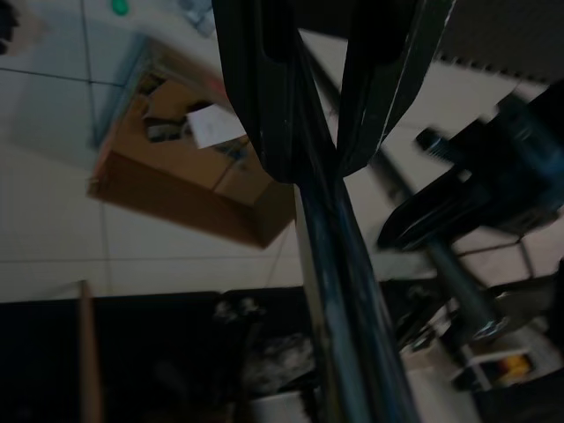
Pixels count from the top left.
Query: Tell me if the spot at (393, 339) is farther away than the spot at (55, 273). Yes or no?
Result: No.
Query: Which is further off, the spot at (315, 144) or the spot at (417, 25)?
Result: The spot at (315, 144).
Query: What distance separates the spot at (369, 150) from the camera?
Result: 88mm.
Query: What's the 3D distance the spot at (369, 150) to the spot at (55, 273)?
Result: 1046mm.
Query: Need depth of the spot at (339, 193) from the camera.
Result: 88mm.
